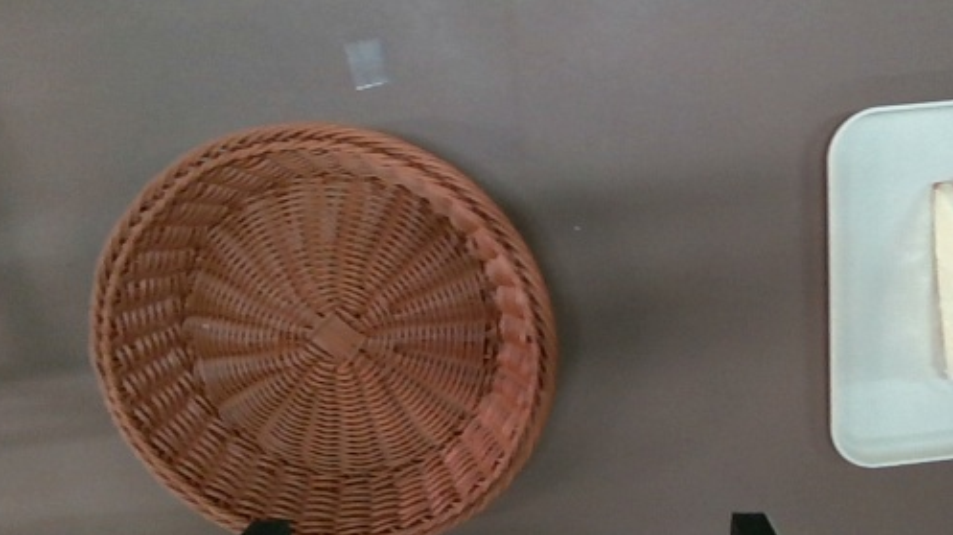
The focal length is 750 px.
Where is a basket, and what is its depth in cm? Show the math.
Pixel: (323, 330)
Edge pixels: (92, 339), (555, 339)
Size in pixels = 555 - 92 = 463 px
Physical size ≈ 29.4 cm
Depth = focal length · physical size / size in pixels = 750 · 29.4 / 463 = 47.6 cm
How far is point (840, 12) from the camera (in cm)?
48.8
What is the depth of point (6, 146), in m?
0.498
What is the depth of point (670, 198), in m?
0.514
